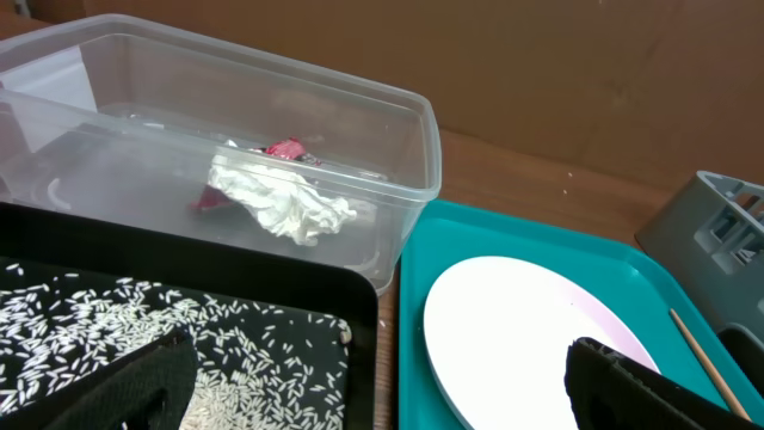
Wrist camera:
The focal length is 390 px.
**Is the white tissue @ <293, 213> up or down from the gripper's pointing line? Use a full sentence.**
In the end effector's frame, the vertical direction toward the white tissue @ <293, 213> is down.

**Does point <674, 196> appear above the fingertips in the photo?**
Yes.

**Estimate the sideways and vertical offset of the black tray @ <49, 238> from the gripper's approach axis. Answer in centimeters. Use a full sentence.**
To center the black tray @ <49, 238> on the tool axis, the gripper moves 21.5 centimeters to the left and 5.0 centimeters down.

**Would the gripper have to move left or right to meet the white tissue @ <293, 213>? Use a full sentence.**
From the hand's current position, the white tissue @ <293, 213> is to the left.

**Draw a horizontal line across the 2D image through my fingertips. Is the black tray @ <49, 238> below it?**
No.

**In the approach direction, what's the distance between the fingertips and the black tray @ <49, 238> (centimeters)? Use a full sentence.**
The fingertips would draw level with the black tray @ <49, 238> after a forward move of 14.4 centimeters.

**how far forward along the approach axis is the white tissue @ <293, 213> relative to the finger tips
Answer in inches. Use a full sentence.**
In the pointing direction, the distance still to close between the jaws and the white tissue @ <293, 213> is 6.9 inches.

